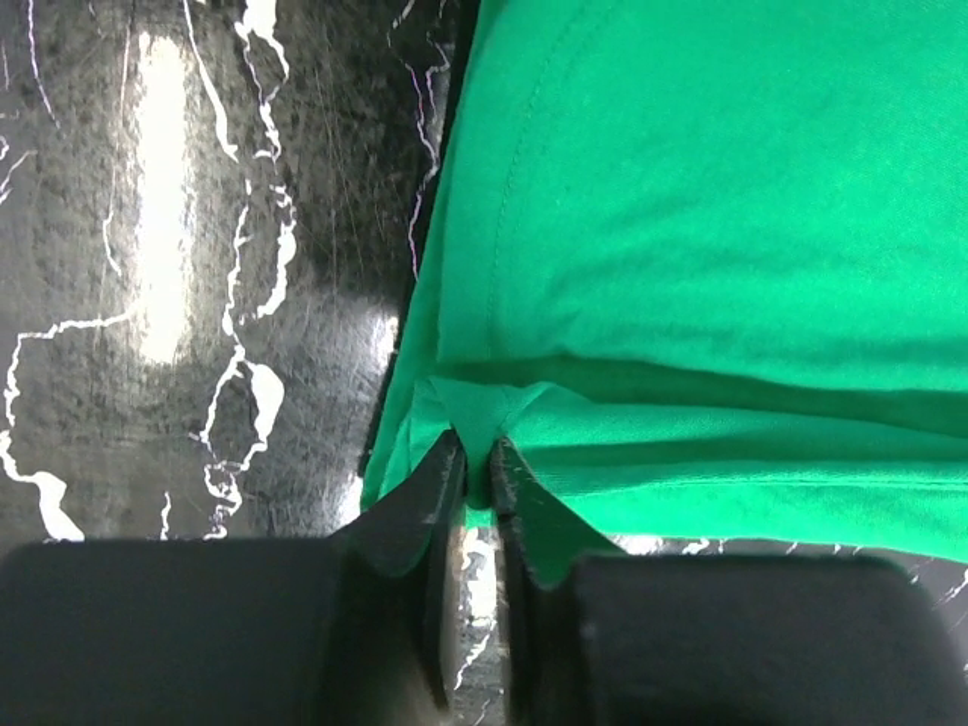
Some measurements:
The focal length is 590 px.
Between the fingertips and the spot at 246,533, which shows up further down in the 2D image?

The spot at 246,533.

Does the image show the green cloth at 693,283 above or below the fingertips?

Above.

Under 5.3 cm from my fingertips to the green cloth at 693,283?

No.

